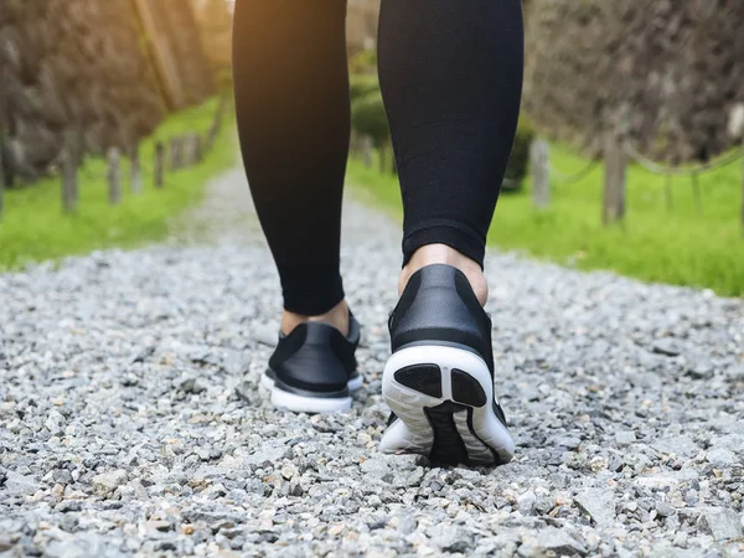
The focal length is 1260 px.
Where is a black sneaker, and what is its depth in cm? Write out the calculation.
Pixel: (443, 373)
Edge pixels: (428, 267), (455, 463)
Size in pixels = √((455 - 428)² + (463 - 267)²) = 198 px
Physical size ≈ 14.5 cm
Depth = focal length × physical size / size in pixels = 1260 × 14.5 / 198 = 92.3 cm
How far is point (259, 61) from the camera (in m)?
1.078
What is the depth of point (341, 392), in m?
1.178
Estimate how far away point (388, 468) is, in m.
1.005
